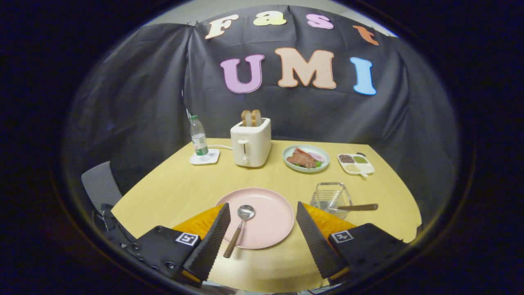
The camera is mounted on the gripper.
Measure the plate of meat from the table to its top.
Approx. 5.2 cm.
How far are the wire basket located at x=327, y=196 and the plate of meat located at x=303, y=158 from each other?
Approx. 23.4 cm.
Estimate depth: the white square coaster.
Approx. 61.9 cm.
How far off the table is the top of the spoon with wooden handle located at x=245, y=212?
Approx. 5.3 cm.
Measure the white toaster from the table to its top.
Approx. 17.2 cm.
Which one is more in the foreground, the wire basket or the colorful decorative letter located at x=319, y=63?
The wire basket.
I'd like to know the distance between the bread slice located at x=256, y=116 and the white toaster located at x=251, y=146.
Approx. 16.0 cm.
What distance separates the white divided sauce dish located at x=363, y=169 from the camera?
Approx. 44.0 cm.
